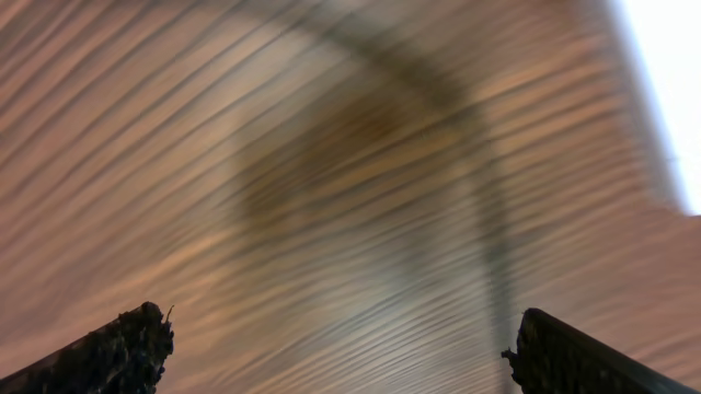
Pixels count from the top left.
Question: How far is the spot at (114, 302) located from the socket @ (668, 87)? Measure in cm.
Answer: 27 cm.

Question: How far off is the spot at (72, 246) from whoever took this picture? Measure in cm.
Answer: 18 cm.

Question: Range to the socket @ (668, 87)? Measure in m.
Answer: 0.13 m.

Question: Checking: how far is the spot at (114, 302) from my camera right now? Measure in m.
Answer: 0.19 m.

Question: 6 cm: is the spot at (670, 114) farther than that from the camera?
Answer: Yes.

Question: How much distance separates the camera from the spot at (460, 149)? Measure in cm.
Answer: 16 cm.

